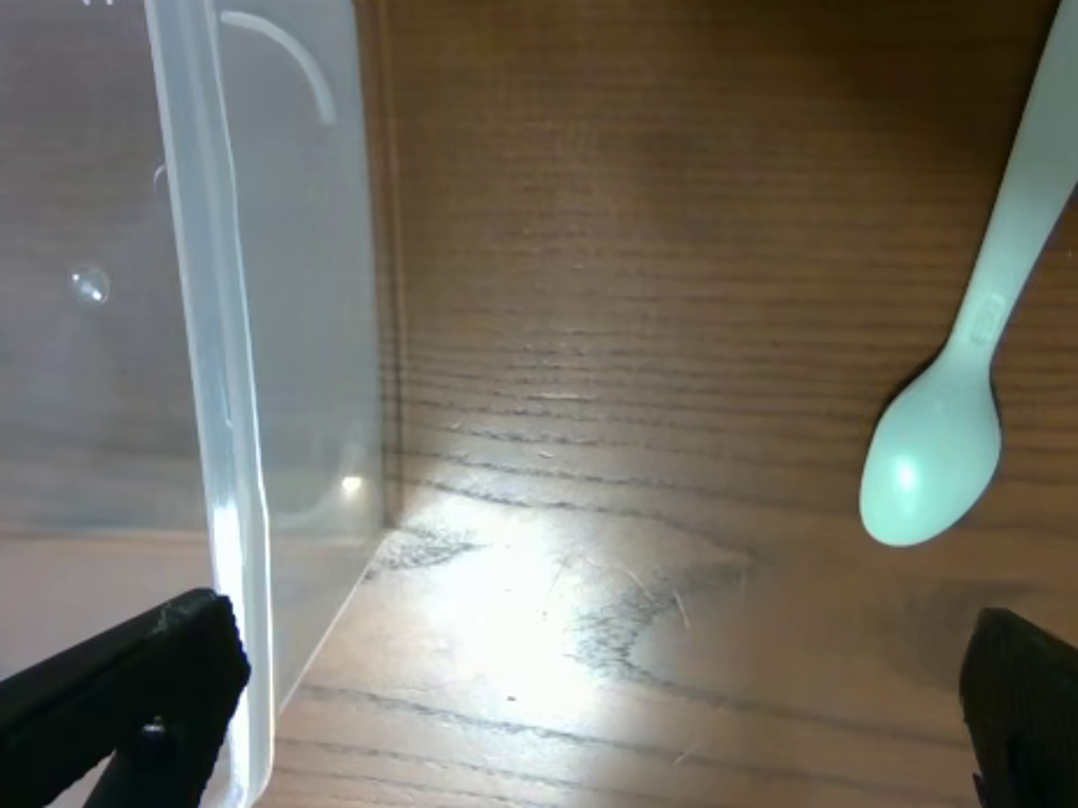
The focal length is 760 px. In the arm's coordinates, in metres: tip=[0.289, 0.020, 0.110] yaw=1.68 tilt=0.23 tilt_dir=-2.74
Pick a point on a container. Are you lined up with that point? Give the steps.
Container: pixel (119, 145)
Going straight down, the gripper lands at: (623, 418)
Offset right in the picture ≈ -0.141 m
Offset up in the picture ≈ 0.076 m
Picture right, in the arm's axes = (cos(yaw), sin(yaw)) = (cos(1.68), sin(1.68)) = (-0.109, 0.994)
Picture up, in the arm's axes = (-sin(yaw), cos(yaw)) = (-0.994, -0.109)
Move = offset right · picture right + offset up · picture up = -0.141 · (-0.109, 0.994) + 0.076 · (-0.994, -0.109) = (-0.060, -0.148) m
Goal = tip + move = (0.289, 0.020) + (-0.060, -0.148) = (0.229, -0.128) m
Length of the move = √((-0.060)² + (-0.148)²) = 0.160 m
Lined up (within 0.02 m)? 0.160 ≥ 0.02, so no
